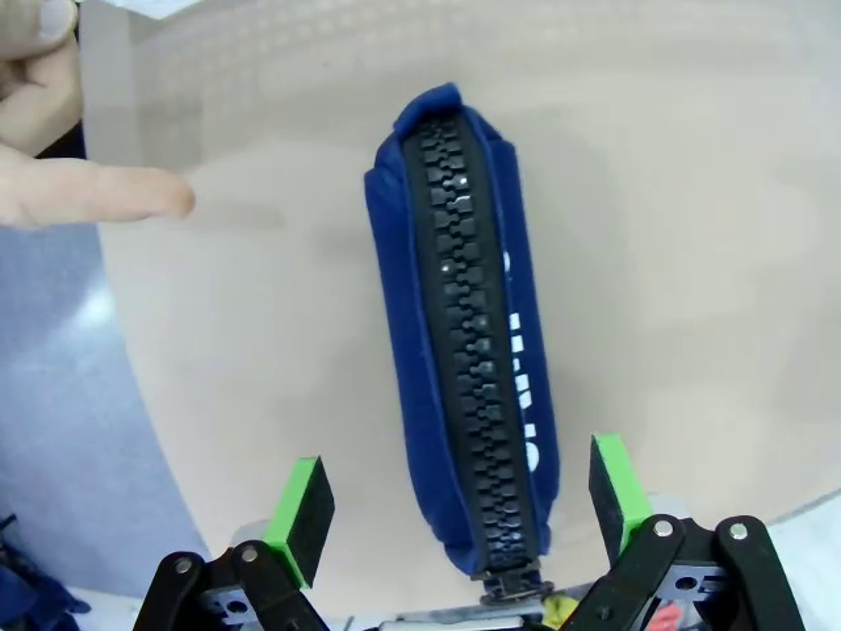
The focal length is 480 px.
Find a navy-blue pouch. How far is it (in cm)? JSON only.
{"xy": [442, 183], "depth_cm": 15.6}
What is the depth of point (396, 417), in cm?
26.4
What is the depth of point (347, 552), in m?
0.288
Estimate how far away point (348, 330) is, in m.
0.256
